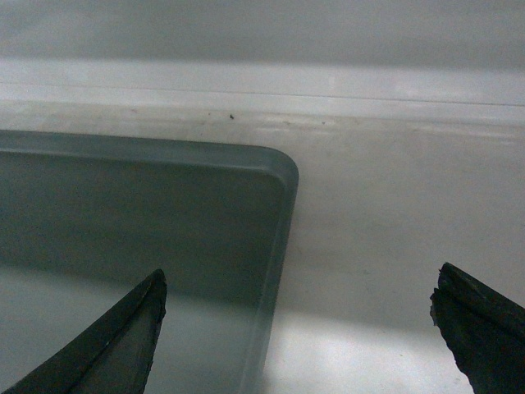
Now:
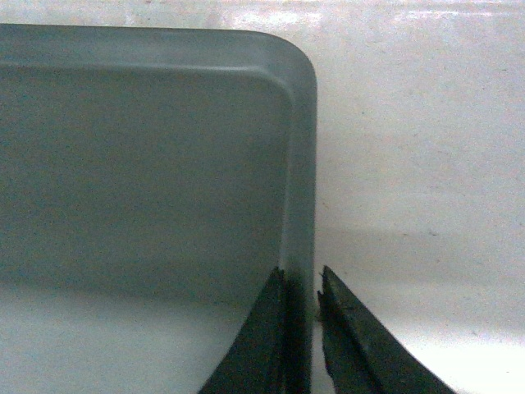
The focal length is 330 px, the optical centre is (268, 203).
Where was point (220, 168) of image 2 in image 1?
[238, 233]
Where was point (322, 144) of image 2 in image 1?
[306, 224]
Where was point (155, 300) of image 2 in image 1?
[190, 303]
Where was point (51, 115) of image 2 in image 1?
[137, 195]
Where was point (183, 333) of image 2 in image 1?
[204, 322]
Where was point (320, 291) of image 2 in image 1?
on the gripper
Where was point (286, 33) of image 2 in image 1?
[292, 154]
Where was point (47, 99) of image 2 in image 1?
[136, 185]
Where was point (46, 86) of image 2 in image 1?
[136, 177]
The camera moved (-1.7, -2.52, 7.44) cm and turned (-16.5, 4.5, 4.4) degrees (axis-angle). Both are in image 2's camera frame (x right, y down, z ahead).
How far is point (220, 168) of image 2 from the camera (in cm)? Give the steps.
In image 1: (238, 233)
Lens distortion: small
Without the rotation = (238, 233) rotated by (16.5, -4.5, -4.4) degrees = (210, 140)
Shift in y = 140 - 168 = -28 px
Pixels from centre = 140 - 203 = -63 px
Depth = (focal length × move down - pixels from centre × move ahead) / shift = (330 × (-2.52) - (-63) × 7.44) / (-28) = (-831.6 - (-468.72)) / (-28) = -362.88 / (-28) = 13.0 cm
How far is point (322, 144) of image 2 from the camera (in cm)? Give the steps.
In image 1: (306, 224)
Lens distortion: small
Without the rotation = (306, 224) rotated by (16.5, -4.5, -4.4) degrees = (278, 126)
Shift in x = 278 - 322 = -44 px
Pixels from centre = 278 - 268 = 10 px
Depth = (focal length × move right - pixels from centre × move ahead) / shift = (330 × (-1.7) - 10 × 7.44) / (-44) = (-561 - 74.4) / (-44) = -635.4 / (-44) = 14.4 cm
